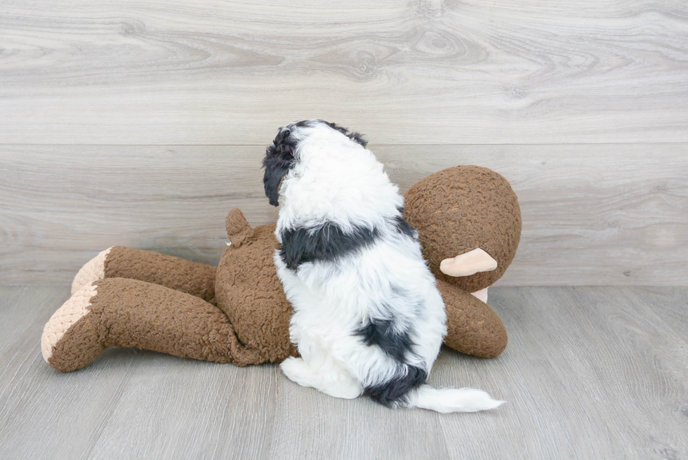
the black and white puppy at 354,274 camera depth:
0.610 meters
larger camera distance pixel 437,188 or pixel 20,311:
pixel 20,311
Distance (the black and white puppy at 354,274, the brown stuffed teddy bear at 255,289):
0.122 meters
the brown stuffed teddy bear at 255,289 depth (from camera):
0.677 meters
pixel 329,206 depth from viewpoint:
0.615 meters
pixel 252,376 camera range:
0.676 meters
